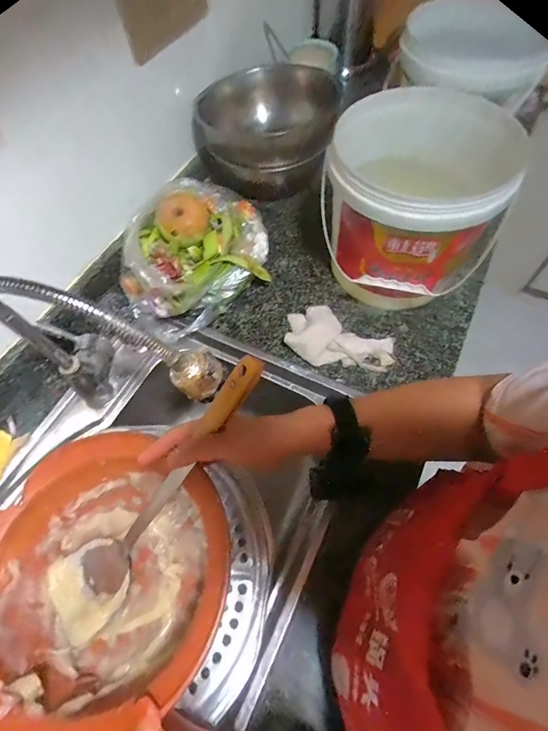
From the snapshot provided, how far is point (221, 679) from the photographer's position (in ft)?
1.248

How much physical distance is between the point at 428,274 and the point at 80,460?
1.664 feet

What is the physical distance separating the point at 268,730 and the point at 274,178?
77.4 cm

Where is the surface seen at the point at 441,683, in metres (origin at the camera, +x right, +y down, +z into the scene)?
(0.101, 0.191, 0.230)

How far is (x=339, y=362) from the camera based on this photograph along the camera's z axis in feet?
1.879

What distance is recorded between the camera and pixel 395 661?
27.7 cm

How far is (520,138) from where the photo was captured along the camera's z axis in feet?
1.538

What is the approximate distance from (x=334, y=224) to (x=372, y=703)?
21.31 inches

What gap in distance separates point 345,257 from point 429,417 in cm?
30.2

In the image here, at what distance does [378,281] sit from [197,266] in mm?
278

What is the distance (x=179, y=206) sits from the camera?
1.905 feet

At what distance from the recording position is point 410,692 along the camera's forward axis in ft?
0.822

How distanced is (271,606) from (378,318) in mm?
425

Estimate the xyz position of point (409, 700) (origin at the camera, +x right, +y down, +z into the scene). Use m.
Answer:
(0.088, 0.218, 0.249)

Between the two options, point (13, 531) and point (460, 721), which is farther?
point (13, 531)

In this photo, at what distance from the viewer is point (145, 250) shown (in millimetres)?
629

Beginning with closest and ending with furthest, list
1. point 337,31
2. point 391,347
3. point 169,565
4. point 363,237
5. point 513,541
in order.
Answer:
point 513,541, point 169,565, point 363,237, point 391,347, point 337,31

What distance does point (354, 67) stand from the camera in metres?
0.900

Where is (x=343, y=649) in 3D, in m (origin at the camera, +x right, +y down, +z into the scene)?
(0.061, 0.252, 0.341)

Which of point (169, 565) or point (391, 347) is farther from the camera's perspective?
point (391, 347)

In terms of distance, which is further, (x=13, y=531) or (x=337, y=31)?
(x=337, y=31)

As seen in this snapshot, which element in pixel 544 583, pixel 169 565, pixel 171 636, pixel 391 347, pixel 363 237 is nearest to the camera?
pixel 544 583

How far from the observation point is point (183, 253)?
0.611m
